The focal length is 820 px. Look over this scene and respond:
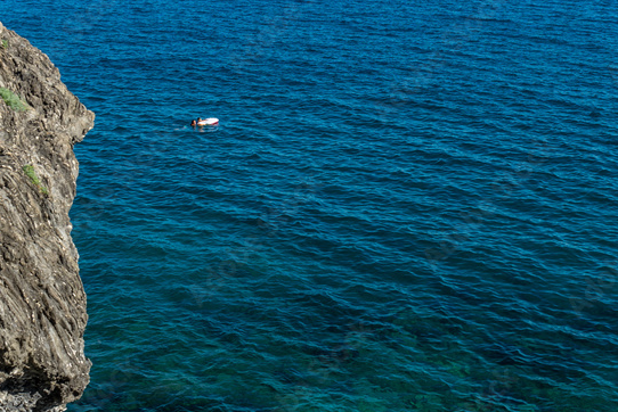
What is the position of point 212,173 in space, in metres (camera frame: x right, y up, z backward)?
(-7.57, 2.54, -65.77)

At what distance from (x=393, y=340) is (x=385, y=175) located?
69.4 feet

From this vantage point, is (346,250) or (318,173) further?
(318,173)

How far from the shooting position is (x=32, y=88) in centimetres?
3579

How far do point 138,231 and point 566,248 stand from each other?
29.3 meters

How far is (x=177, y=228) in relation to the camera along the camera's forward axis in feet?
190

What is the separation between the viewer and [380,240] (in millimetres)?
56467

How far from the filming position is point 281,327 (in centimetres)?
4775

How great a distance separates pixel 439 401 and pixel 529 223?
20.5 metres

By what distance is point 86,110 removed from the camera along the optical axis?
140ft

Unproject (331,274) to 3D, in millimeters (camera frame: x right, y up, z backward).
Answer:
(1457, -4452, -52759)

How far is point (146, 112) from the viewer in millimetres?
76365

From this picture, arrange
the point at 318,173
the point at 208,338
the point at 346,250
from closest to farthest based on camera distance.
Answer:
the point at 208,338 → the point at 346,250 → the point at 318,173

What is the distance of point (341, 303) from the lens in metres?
49.9

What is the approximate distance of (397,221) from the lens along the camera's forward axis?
58.6 meters

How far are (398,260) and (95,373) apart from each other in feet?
67.9

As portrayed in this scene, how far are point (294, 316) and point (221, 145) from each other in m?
25.7

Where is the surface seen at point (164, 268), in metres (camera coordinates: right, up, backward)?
(-9.21, -4.01, -53.28)

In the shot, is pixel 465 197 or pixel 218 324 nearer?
pixel 218 324

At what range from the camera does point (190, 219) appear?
59167 mm

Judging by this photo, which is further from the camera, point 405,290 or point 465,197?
point 465,197

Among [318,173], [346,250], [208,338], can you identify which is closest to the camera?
[208,338]

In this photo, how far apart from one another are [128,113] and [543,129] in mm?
37276
